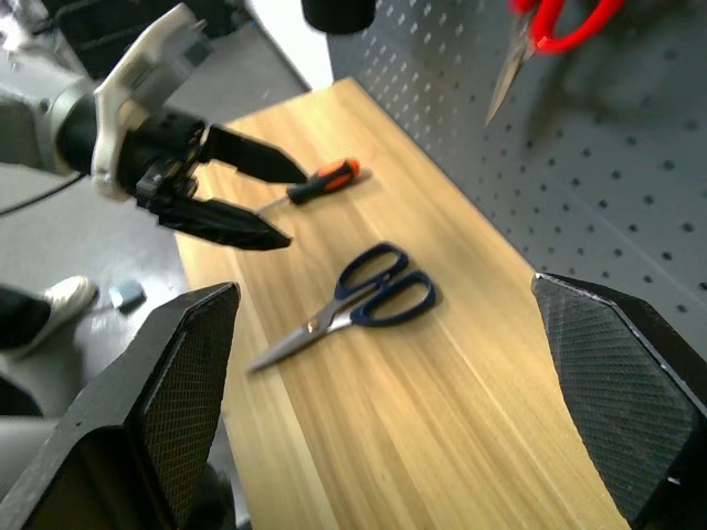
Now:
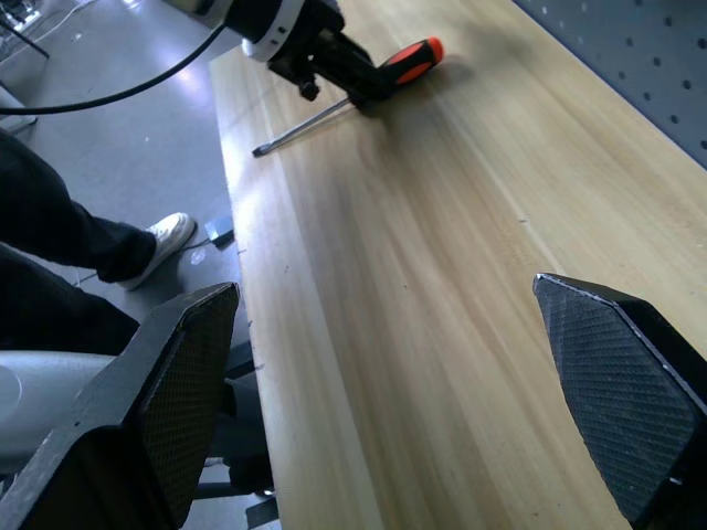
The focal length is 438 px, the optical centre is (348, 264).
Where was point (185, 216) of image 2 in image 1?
[85, 281]
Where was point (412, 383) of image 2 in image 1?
[349, 415]
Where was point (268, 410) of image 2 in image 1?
[235, 447]
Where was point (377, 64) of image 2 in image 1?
[309, 173]
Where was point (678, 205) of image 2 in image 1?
[514, 286]
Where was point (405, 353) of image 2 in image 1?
[343, 394]
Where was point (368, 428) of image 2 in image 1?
[318, 452]
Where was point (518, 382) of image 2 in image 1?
[423, 408]
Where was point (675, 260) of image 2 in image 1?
[514, 322]
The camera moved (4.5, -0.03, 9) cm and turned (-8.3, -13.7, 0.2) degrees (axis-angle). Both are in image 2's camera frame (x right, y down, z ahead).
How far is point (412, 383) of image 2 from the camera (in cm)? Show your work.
Same point in image 1: (349, 415)
Lens distortion: small
Corrected for the turn = (349, 415) rotated by (8.3, 13.7, -0.2) degrees = (454, 350)
Parallax in x = 454 - 412 = 42 px
Pixels from centre = 454 - 348 = 106 px
Depth = (focal length · move right - pixels from centre · move ahead) / parallax = (438 · 4.5 - 106 · 9) / 42 = (1971 - 954) / 42 = 1017 / 42 = 24.2 cm
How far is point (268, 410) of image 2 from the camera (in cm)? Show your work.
Same point in image 1: (235, 447)
Lens distortion: small
Corrected for the turn = (235, 447) rotated by (8.3, 13.7, -0.2) degrees = (345, 372)
Parallax in x = 345 - 268 = 77 px
Pixels from centre = 345 - 348 = -3 px
Depth = (focal length · move right - pixels from centre · move ahead) / parallax = (438 · 4.5 - (-3) · 9) / 77 = (1971 - (-27)) / 77 = 1998 / 77 = 25.9 cm
